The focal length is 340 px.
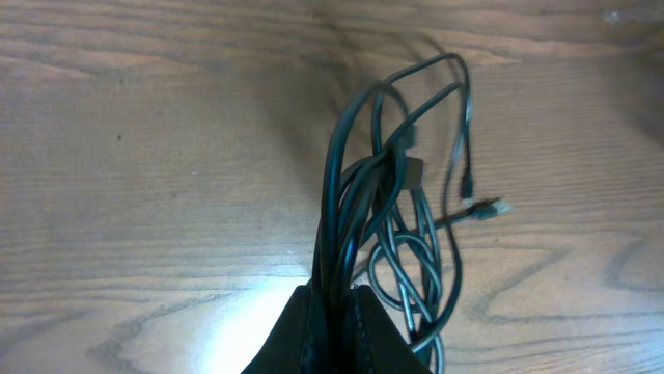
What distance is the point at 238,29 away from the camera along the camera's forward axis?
0.28 meters

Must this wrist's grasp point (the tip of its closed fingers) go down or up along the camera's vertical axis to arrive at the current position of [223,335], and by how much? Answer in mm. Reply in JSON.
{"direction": "down", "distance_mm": 84}

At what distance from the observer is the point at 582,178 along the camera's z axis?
0.32 meters

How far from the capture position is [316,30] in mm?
290

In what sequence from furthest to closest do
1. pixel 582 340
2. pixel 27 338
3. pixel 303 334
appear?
pixel 582 340
pixel 27 338
pixel 303 334

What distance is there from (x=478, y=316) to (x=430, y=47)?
9.66 inches

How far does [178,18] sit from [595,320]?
46.0cm

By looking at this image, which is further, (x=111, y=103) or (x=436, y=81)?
(x=436, y=81)

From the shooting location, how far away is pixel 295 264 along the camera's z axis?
0.28 meters

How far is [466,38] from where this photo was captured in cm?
31.0

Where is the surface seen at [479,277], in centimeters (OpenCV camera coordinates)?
(13.0, 8.1, 30.0)

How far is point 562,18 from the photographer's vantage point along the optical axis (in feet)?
1.07

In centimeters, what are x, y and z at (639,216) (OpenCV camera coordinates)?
(29.9, 2.9, 32.7)

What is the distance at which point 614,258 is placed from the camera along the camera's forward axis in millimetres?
321

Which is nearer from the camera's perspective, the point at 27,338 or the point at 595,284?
the point at 27,338

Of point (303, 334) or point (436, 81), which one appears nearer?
point (303, 334)

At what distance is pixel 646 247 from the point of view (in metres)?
0.33

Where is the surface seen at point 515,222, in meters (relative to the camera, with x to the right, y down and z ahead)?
(0.166, 0.033, 0.308)

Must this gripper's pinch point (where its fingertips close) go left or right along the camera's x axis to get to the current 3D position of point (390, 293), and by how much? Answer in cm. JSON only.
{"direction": "right", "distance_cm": 4.8}

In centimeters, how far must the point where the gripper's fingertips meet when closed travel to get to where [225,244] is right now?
19.6

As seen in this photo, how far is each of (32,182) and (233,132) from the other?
15.4 cm

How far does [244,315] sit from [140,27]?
24.6cm

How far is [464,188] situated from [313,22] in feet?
0.65

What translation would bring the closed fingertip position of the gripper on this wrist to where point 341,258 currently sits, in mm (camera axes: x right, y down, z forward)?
(3, -13, 5)

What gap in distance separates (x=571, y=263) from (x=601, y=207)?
0.06 metres

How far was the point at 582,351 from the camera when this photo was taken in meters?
0.31

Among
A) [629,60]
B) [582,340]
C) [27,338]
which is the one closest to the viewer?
[27,338]
